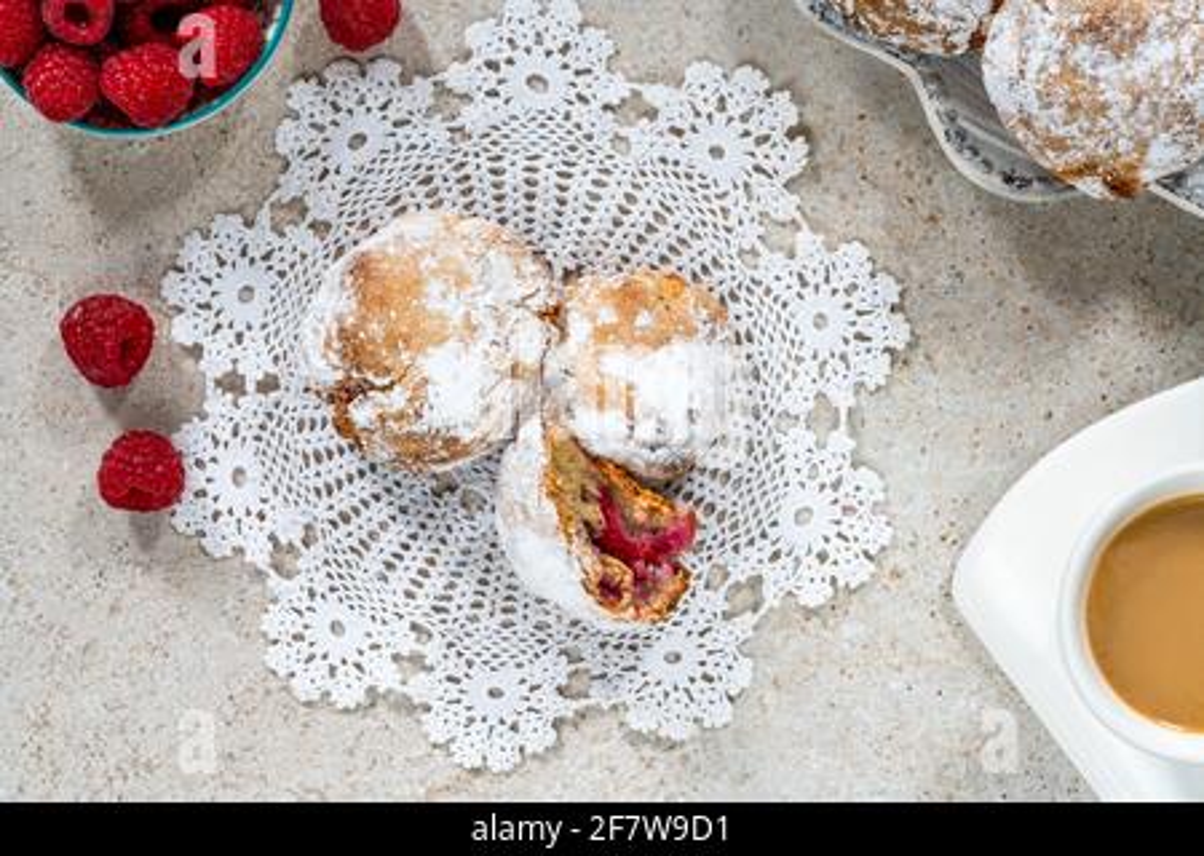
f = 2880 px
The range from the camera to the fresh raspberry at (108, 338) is 72 centimeters.
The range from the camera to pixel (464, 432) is 71 centimeters.
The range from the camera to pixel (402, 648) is 75 centimeters.
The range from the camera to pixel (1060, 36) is 68 centimeters.
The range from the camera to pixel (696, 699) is 75 centimeters.
